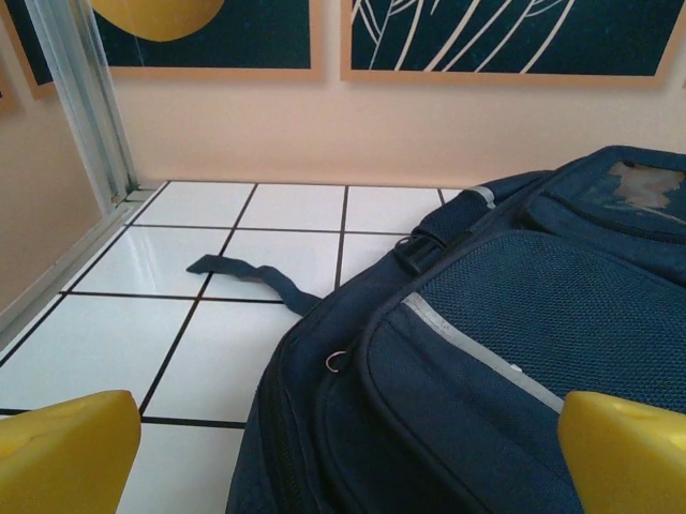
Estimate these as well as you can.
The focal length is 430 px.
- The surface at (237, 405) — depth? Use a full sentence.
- The distance from the camera to the surface at (237, 405) is 0.232 meters.
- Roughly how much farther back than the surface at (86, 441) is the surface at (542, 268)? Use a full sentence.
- The depth offset of the surface at (542, 268) relative to the surface at (86, 441) is 0.143 meters.
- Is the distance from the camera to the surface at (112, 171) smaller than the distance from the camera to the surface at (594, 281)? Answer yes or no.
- no
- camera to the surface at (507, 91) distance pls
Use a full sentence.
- The distance between the lens and the surface at (507, 91) is 0.440 meters.
